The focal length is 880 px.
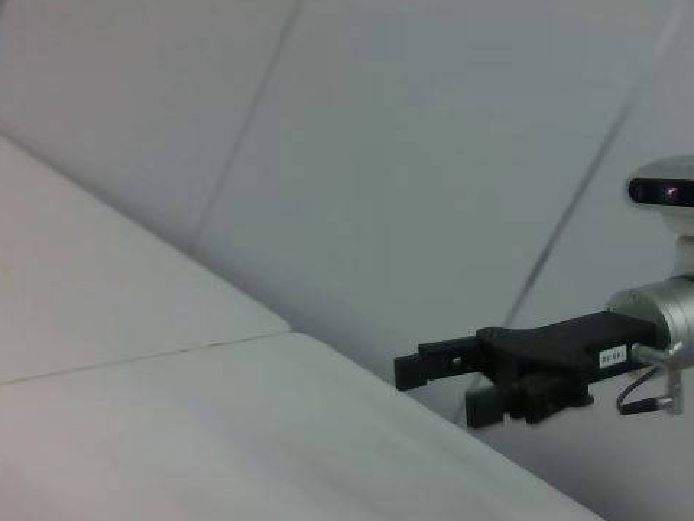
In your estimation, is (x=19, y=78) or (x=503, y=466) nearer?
(x=503, y=466)

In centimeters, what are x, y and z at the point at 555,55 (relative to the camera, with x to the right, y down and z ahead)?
(20.9, -20.5, 88.6)

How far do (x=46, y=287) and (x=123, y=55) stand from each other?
1.354 feet

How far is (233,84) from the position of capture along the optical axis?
3.365 ft

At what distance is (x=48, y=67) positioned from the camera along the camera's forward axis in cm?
112.1

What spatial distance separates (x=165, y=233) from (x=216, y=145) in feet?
0.410

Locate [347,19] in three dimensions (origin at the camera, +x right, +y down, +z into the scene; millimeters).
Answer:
(1, -263, 969)

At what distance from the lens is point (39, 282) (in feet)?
2.532

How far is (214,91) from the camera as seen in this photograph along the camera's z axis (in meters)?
1.035

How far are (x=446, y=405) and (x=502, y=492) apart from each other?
0.158 m

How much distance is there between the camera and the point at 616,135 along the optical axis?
2.840ft

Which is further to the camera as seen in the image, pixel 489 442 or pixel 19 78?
pixel 19 78

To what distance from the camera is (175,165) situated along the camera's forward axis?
3.477 ft

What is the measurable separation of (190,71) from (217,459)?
569 millimetres

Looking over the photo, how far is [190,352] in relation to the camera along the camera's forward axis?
0.777 m

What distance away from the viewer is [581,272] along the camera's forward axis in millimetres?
883

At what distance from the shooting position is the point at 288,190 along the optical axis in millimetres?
1005

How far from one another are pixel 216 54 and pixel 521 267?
1.417 ft

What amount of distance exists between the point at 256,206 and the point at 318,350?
194mm

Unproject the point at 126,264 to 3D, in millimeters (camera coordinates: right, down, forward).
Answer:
(-228, 4, 919)
